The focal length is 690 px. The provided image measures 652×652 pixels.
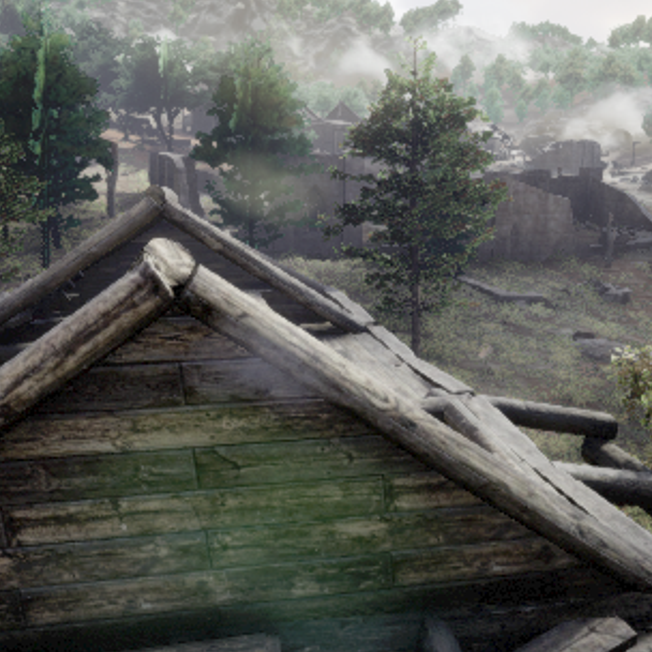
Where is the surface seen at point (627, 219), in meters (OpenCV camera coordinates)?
(23.58, -8.66, 56.03)

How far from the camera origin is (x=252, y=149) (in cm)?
3062

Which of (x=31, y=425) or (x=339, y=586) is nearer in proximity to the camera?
(x=31, y=425)

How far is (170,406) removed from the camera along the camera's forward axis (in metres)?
5.24

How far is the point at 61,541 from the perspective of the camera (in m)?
5.32

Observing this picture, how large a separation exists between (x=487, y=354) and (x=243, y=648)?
76.4 feet

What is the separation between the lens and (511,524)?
20.5 ft

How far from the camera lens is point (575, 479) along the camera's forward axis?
9129mm

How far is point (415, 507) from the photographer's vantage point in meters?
5.98

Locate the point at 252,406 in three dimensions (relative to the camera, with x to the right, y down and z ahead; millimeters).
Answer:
(-597, 606, 5393)

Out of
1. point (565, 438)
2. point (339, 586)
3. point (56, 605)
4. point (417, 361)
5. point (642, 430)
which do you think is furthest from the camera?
point (642, 430)

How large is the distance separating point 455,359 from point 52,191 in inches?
782

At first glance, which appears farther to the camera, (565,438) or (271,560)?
(565,438)

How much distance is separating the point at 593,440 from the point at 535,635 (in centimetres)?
613

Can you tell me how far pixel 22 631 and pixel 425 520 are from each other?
336 cm

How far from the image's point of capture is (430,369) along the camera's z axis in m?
12.7

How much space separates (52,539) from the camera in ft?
17.4

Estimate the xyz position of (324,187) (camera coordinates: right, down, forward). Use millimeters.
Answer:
(-193, -8750, 42325)

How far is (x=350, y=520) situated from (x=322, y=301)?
9420 millimetres

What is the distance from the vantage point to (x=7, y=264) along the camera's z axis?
3266 centimetres

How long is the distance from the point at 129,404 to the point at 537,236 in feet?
155

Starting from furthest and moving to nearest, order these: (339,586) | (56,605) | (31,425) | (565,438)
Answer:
1. (565,438)
2. (339,586)
3. (56,605)
4. (31,425)
